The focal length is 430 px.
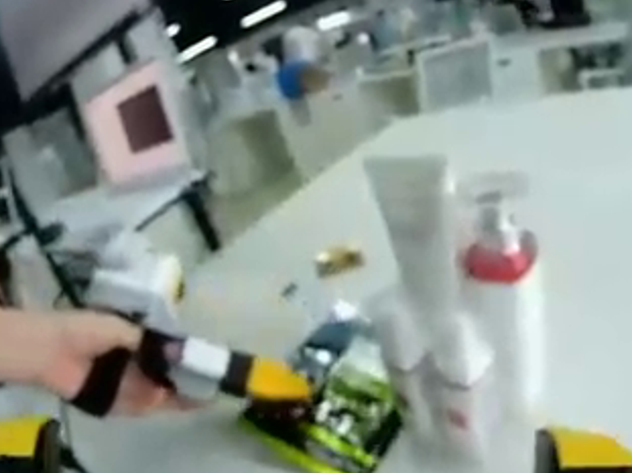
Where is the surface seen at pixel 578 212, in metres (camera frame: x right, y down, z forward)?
(0.322, -0.028, 0.458)

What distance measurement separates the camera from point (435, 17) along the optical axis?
4.02 meters

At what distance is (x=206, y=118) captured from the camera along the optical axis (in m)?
3.71

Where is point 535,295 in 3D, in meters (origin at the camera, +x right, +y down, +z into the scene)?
(0.127, 0.034, 0.225)

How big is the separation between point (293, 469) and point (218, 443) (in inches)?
3.28

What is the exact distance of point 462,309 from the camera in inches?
8.63

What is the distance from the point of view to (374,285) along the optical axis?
49.0 cm

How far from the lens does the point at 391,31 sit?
425.4 cm

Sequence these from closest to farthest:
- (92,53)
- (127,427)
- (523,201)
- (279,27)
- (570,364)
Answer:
(570,364), (127,427), (523,201), (92,53), (279,27)

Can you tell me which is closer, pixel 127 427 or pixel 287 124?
pixel 127 427

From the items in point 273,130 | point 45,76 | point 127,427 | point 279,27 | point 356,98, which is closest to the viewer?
point 127,427

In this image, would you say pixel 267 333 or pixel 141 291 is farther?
pixel 267 333

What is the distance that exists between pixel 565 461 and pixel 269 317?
0.44 m

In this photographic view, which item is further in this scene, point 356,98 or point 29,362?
point 356,98

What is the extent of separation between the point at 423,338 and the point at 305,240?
1.486 feet

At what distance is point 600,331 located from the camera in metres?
0.29

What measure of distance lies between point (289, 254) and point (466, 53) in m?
1.54

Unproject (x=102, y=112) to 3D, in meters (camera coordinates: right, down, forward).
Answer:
(-0.466, -0.274, 0.838)

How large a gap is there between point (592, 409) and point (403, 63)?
2.72 metres

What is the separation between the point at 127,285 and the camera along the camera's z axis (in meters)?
0.30

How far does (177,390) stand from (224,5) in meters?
5.03

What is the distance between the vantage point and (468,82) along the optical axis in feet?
5.91

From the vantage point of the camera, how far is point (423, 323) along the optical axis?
0.23 metres
